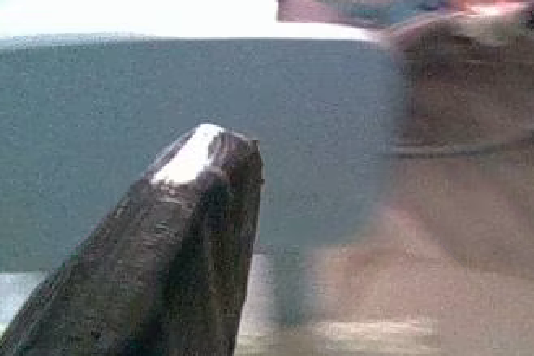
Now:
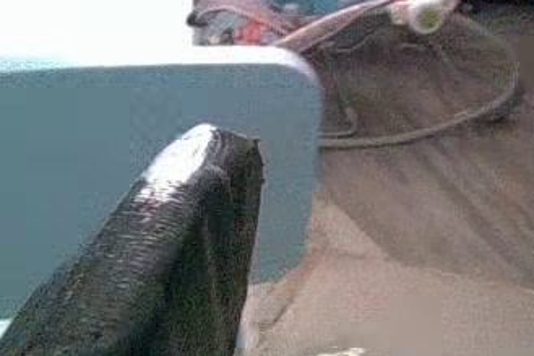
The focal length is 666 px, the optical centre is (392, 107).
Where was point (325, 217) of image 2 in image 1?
[390, 220]
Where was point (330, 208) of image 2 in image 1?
[395, 213]
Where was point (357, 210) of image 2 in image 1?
[424, 214]
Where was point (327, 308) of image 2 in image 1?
[391, 304]
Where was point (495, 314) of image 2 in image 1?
out of view
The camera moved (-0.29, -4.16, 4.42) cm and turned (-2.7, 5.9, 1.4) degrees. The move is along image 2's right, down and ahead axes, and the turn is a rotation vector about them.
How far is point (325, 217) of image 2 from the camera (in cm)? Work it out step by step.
Same point in image 1: (390, 220)
Lens distortion: small
Without the rotation = (390, 220) rotated by (2.7, -5.9, -1.4) degrees = (324, 189)
Shift in y = 189 - 217 = -28 px
Pixels from centre = 189 - 107 = 82 px
Depth = (focal length × move down - pixels from centre × move ahead) / shift = (666 × (-4.16) - 82 × 4.42) / (-28) = (-2770.56 - 362.44) / (-28) = -3133 / (-28) = 111.9 cm
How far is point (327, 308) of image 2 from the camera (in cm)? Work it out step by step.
Same point in image 1: (391, 304)
Lens distortion: small
Without the rotation = (391, 304) rotated by (2.7, -5.9, -1.4) degrees = (327, 272)
Shift in y = 272 - 308 = -36 px
Pixels from centre = 272 - 107 = 165 px
Depth = (focal length × move down - pixels from centre × move ahead) / shift = (666 × (-4.16) - 165 × 4.42) / (-36) = (-2770.56 - 729.3) / (-36) = -3499.86 / (-36) = 97.2 cm
